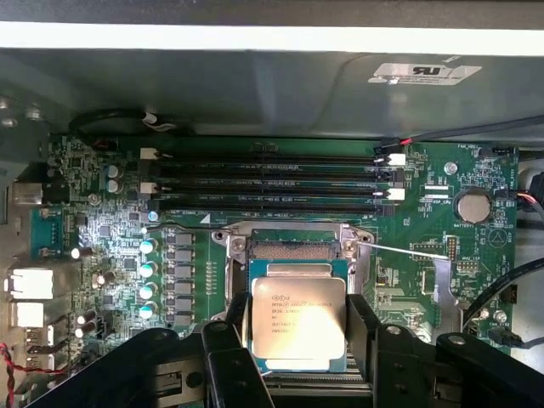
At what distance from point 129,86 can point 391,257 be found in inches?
7.06

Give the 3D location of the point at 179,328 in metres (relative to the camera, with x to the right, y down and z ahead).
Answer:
(-0.061, 0.080, 0.221)

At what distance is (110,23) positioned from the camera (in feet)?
0.211

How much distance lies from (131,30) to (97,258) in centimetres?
19.4

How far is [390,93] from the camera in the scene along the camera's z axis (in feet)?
0.418

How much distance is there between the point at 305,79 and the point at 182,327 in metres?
0.178

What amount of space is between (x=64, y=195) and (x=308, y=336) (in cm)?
18.1

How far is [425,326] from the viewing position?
219 mm

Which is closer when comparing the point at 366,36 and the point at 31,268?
the point at 366,36

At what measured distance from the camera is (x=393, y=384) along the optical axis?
75 millimetres

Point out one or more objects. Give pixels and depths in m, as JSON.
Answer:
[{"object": "grey metal case wall", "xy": [254, 93], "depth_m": 0.135}, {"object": "white sticker", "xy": [424, 72], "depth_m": 0.105}, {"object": "small flat square silver-grey cpu", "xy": [297, 320], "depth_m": 0.138}]

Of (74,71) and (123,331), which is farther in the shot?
(123,331)

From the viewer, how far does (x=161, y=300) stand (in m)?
0.222

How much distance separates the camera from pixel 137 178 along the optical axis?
22.0 centimetres

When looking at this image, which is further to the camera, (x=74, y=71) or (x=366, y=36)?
(x=74, y=71)

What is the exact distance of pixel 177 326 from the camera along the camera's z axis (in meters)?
0.221

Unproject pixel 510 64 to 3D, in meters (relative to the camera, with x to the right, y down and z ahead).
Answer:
(0.070, -0.042, 0.097)

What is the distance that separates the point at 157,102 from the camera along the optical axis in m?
0.159
